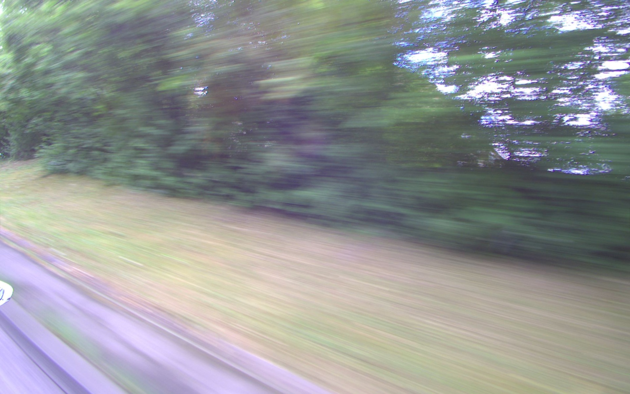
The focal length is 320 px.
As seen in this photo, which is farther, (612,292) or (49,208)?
(49,208)

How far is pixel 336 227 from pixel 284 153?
165cm

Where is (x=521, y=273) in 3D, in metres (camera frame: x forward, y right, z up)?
(3.74, 2.37, -0.75)

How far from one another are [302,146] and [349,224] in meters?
1.57

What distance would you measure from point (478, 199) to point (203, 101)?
4.48 m

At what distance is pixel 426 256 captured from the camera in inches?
167

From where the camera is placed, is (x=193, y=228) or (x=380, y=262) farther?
(x=193, y=228)

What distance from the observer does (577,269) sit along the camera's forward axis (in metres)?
3.68

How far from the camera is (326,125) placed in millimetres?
6140

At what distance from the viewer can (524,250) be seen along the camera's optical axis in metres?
3.92

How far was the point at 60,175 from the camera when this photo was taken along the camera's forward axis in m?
13.2

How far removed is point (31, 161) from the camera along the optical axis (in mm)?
19644

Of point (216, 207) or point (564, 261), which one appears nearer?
point (564, 261)

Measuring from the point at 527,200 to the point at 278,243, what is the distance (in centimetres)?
336

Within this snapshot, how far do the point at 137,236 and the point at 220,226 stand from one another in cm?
150

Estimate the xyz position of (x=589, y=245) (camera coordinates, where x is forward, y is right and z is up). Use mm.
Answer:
(3719, 3141, -434)

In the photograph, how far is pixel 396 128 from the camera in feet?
16.1

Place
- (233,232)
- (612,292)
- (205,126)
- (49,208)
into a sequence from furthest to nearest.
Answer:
1. (49,208)
2. (205,126)
3. (233,232)
4. (612,292)

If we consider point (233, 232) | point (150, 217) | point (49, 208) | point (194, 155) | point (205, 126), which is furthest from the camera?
point (49, 208)

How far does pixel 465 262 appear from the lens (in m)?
4.03

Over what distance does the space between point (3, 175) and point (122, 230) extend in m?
14.7

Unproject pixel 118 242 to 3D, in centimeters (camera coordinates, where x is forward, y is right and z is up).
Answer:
(558, -342, -61)

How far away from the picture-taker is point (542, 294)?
11.0 feet
